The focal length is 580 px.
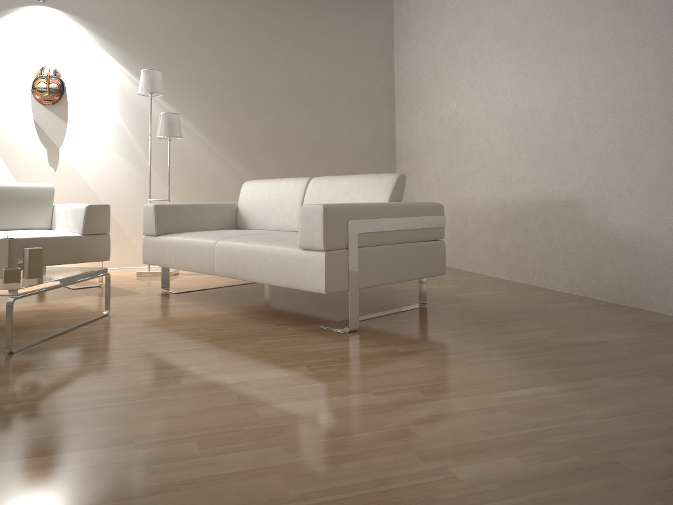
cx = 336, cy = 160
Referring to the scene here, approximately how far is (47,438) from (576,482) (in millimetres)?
1272

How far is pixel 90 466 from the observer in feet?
4.32

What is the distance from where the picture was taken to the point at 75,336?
8.44 ft

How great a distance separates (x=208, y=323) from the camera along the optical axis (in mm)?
2817

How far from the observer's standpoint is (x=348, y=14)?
592cm

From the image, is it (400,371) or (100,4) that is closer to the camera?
(400,371)

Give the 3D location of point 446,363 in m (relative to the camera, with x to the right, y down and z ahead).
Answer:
(0.40, 0.74, 2.09)

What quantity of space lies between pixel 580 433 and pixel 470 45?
362 centimetres

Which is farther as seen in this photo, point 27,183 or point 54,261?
point 27,183

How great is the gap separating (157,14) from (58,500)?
473 centimetres

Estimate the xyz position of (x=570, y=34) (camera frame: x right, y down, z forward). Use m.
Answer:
(1.46, -0.78, 3.59)

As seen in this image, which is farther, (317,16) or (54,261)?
(317,16)

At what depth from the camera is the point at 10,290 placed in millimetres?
2328

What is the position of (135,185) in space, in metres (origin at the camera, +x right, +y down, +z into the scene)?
(-1.80, 0.23, 5.15)

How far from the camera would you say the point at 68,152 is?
499 cm

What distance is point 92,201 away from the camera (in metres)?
5.03

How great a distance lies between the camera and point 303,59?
5736 millimetres

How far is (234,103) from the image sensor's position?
5.48 metres

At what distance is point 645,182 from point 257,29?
377 centimetres

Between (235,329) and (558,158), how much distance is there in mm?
2280

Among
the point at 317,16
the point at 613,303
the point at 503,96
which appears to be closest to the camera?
the point at 613,303

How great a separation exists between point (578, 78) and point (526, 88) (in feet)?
1.63

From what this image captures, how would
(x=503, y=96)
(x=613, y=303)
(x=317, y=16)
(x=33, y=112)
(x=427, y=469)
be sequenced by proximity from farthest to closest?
(x=317, y=16), (x=33, y=112), (x=503, y=96), (x=613, y=303), (x=427, y=469)
